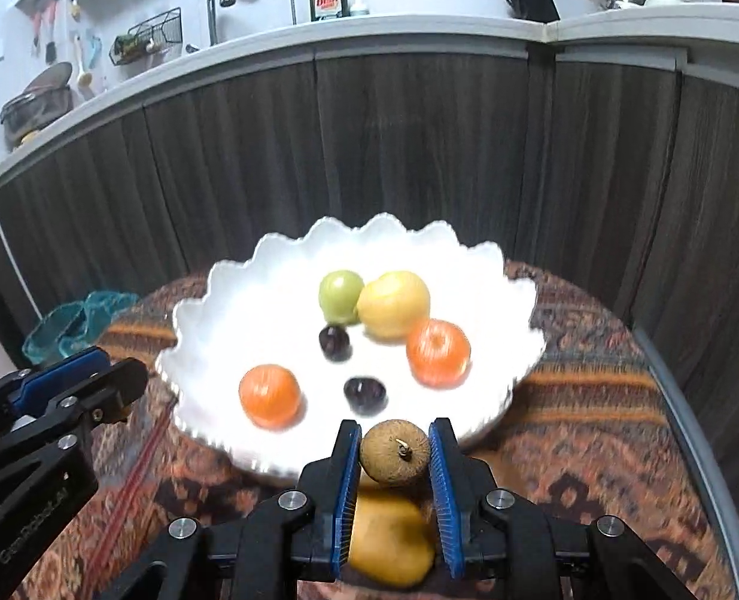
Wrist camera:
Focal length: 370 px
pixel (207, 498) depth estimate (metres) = 0.210
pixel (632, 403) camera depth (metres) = 0.232
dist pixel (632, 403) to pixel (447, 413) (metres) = 0.156
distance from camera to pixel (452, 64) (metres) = 0.576
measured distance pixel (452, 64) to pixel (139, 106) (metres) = 0.667
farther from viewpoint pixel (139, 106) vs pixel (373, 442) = pixel (139, 106)
